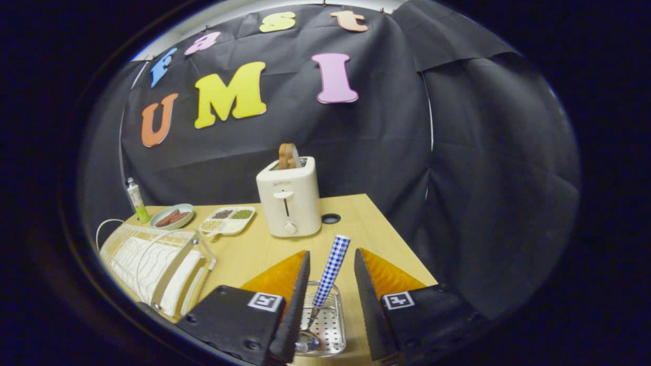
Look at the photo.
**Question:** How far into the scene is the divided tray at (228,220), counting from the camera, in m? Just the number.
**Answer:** 0.41

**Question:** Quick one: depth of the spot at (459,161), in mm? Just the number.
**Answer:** 478

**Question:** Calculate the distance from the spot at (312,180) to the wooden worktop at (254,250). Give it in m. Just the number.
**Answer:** 0.21

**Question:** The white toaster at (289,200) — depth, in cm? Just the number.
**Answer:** 30

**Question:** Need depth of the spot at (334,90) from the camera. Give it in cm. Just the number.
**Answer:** 55

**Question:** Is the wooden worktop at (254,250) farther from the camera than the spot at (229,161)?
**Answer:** no

